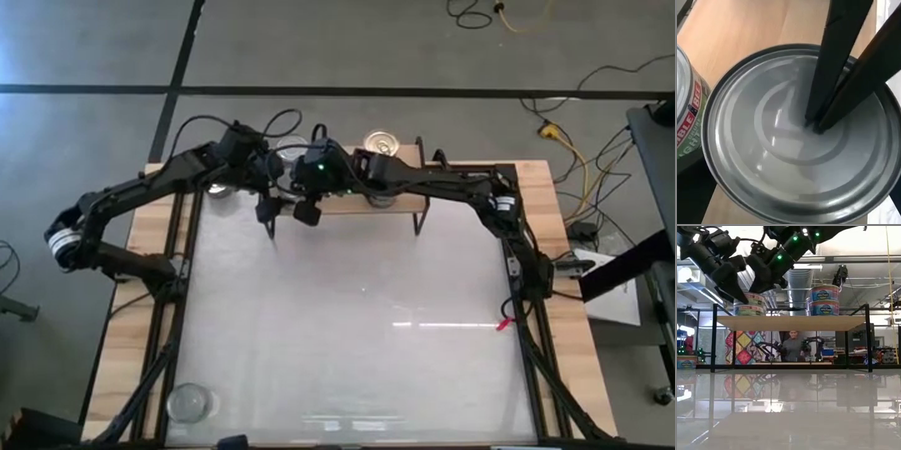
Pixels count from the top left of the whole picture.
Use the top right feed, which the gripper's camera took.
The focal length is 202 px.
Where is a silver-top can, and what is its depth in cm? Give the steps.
Position in the image: (766, 143)
Opposite edges: (715, 90), (890, 190)
Size in pixels = sqrt((890 - 715)**2 + (190 - 90)**2) = 202 px
True size ~ 8.5 cm
Depth = focal length * true size / size in pixels = 202 * 8.5 / 202 = 8.5 cm
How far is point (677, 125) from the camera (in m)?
0.10
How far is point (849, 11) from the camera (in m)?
0.07
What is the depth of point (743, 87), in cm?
9.7
